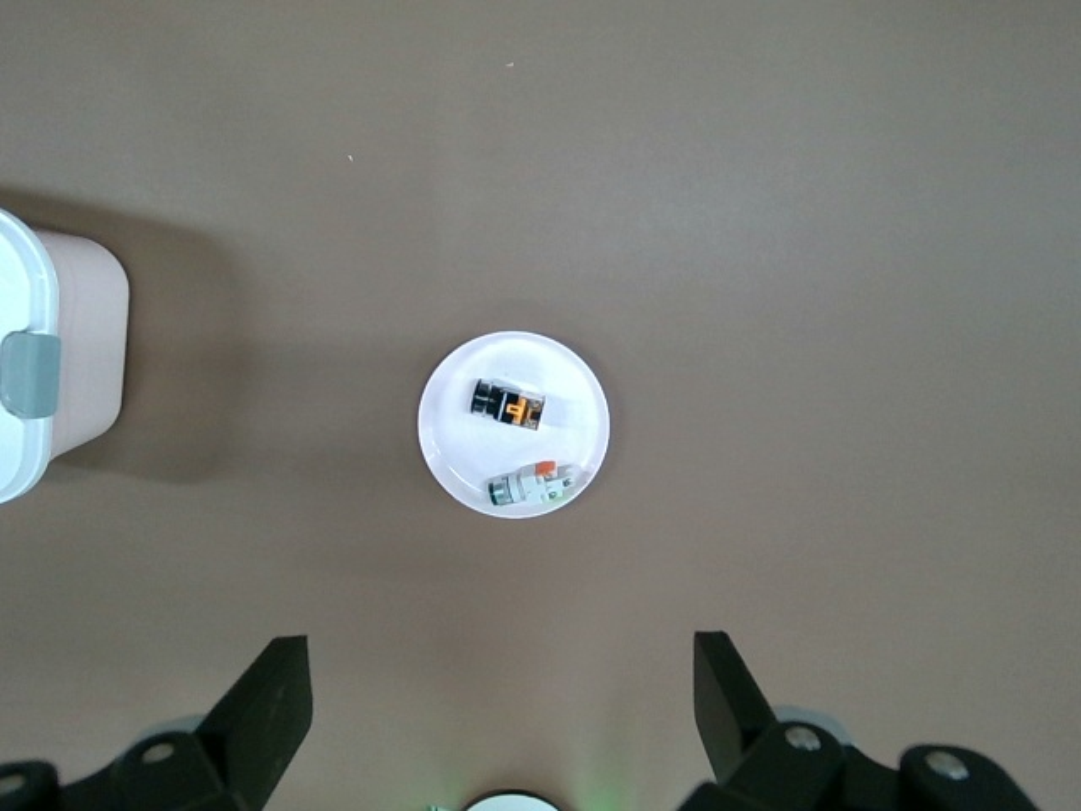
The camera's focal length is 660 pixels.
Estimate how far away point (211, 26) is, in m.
0.579
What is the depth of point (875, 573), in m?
0.672
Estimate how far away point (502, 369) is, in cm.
63.4
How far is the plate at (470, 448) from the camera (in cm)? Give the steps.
Physical span: about 18.5 cm
Opposite edges: (418, 424), (608, 424)
Span in pixels = 608 - 418 = 190 px
Distance from the camera = focal length * physical span / span in pixels = 660 * 18.5 / 190 = 64.3 cm
